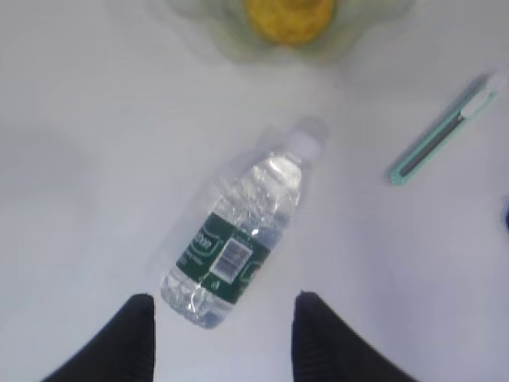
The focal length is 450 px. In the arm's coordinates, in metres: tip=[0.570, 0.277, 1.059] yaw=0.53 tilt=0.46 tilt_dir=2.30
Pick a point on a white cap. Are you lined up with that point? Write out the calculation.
White cap: pixel (302, 145)
Going straight down, the gripper lands at: (247, 271)
Offset right in the image: about 0.044 m
Offset up in the image: about 0.101 m
Image right, in the arm's axes = (cos(yaw), sin(yaw)) = (cos(0.53), sin(0.53)) = (0.863, 0.506)
Image up, in the arm's axes = (-sin(yaw), cos(yaw)) = (-0.506, 0.863)
Move = offset right * image right + offset up * image up = 0.044 * (0.863, 0.506) + 0.101 * (-0.506, 0.863) = (-0.013, 0.109) m
New position = tip + move = (0.570, 0.277) + (-0.013, 0.109) = (0.557, 0.386) m
Distance to move = sqrt((-0.013)^2 + 0.109^2) = 0.110 m
Lined up (within 0.02 m)? 0.110 >= 0.02, so no
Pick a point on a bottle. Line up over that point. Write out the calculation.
Bottle: pixel (247, 221)
Going straight down, the gripper lands at: (247, 271)
Offset right in the image: about 0.000 m
Offset up in the image: about 0.038 m
Image right, in the arm's axes = (cos(yaw), sin(yaw)) = (cos(0.53), sin(0.53)) = (0.863, 0.506)
Image up, in the arm's axes = (-sin(yaw), cos(yaw)) = (-0.506, 0.863)
Move = offset right * image right + offset up * image up = 0.000 * (0.863, 0.506) + 0.038 * (-0.506, 0.863) = (-0.019, 0.033) m
New position = tip + move = (0.570, 0.277) + (-0.019, 0.033) = (0.551, 0.310) m
Distance to move = sqrt((-0.019)^2 + 0.033^2) = 0.038 m
Lined up before the move (within 0.02 m)? 0.038 >= 0.02, so no
